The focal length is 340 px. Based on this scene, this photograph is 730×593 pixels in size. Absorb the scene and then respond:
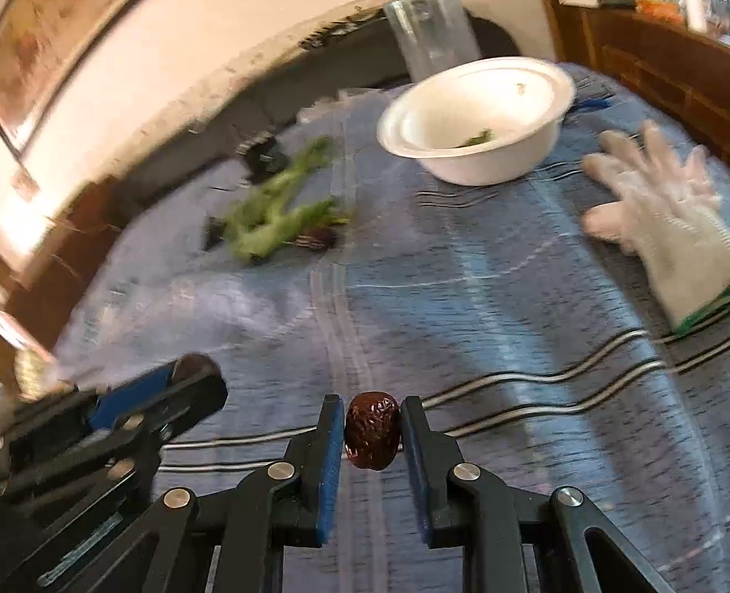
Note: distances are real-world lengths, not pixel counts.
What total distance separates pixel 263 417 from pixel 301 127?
473 millimetres

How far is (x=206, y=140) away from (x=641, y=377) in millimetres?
1468

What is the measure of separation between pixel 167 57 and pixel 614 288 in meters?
1.78

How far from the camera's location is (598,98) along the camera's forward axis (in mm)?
237

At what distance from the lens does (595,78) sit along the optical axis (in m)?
0.27

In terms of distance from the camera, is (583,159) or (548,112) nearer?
(548,112)

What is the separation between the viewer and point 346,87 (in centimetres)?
102.1

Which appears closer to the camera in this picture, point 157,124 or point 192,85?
point 192,85

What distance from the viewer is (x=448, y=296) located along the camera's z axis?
168 millimetres

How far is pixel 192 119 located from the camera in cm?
120.5

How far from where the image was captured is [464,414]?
123 mm

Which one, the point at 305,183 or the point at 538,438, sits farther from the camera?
the point at 305,183

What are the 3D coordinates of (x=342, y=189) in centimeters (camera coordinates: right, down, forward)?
(-2.1, -9.9, 30.7)

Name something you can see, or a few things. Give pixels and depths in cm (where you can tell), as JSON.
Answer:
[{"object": "white glove", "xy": [669, 216]}, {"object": "wrinkled reddish-brown fruit", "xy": [372, 429], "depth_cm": 11.3}]

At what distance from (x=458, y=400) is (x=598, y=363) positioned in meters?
0.06

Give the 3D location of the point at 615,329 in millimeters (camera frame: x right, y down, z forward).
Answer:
(103, 12, 114)

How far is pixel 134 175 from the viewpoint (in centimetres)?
132.5

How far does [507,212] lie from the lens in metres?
0.20
